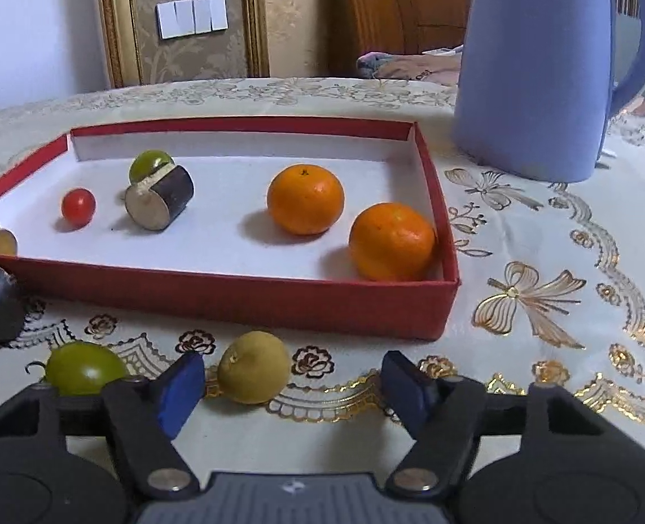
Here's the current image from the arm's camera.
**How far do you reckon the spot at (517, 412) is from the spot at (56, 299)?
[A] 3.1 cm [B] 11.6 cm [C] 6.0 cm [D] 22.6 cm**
[D]

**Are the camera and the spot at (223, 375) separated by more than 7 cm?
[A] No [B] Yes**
[B]

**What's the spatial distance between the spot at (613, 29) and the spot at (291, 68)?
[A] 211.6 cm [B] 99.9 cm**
[B]

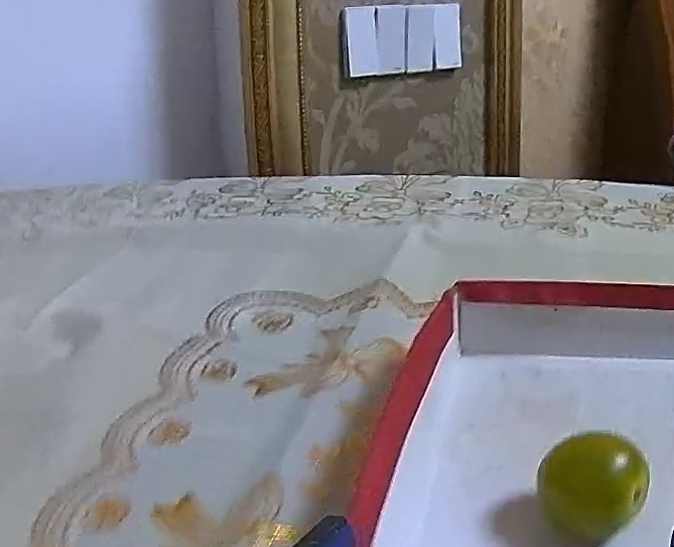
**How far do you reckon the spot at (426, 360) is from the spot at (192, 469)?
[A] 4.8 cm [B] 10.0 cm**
[B]

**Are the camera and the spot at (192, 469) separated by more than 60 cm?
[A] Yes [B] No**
[B]

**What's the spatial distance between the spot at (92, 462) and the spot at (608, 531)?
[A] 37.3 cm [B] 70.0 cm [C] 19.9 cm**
[C]

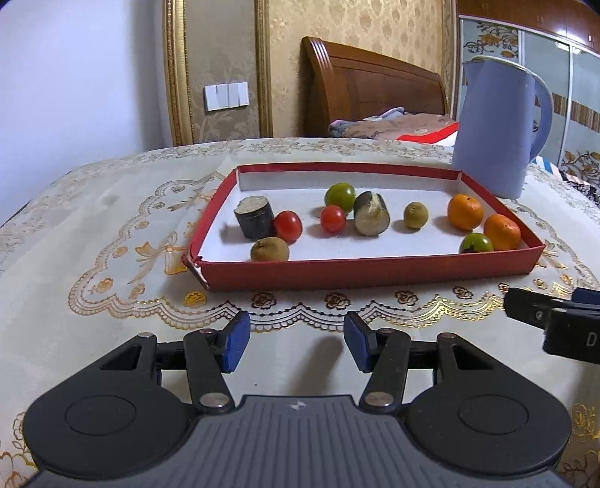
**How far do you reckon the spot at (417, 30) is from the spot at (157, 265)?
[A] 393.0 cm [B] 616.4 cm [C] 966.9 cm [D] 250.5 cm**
[D]

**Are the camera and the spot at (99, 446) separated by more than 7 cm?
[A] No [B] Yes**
[A]

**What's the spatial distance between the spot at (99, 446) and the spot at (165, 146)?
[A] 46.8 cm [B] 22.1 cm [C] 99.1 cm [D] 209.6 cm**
[C]

